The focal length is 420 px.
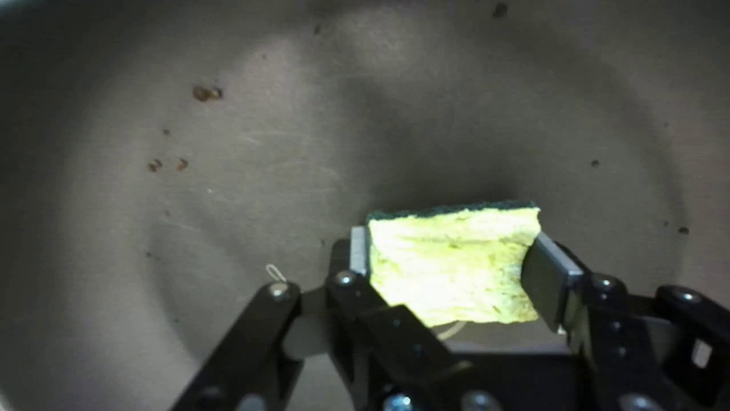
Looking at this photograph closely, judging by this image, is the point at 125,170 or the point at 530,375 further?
the point at 125,170

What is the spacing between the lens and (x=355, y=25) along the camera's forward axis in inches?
5.50

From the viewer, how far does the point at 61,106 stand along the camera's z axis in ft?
0.490

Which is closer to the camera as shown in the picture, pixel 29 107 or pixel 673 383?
pixel 673 383

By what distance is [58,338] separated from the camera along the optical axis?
0.178 metres

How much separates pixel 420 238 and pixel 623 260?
89 millimetres

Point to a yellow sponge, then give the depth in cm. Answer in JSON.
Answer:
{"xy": [456, 263], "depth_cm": 15.6}

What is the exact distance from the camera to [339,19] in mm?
139

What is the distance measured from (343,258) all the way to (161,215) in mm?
87

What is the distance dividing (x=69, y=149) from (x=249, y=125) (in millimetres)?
68

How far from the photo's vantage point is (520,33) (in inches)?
5.42

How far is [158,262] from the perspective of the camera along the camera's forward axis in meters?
0.188

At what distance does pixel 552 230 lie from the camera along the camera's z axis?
6.68 inches

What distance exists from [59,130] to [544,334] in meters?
0.214

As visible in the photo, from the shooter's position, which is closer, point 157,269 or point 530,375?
point 530,375

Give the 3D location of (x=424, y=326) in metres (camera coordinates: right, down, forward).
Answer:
(0.014, 0.027, 0.096)

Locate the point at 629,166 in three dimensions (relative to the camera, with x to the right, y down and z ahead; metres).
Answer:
(0.098, -0.015, 0.156)

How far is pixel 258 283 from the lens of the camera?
191 millimetres
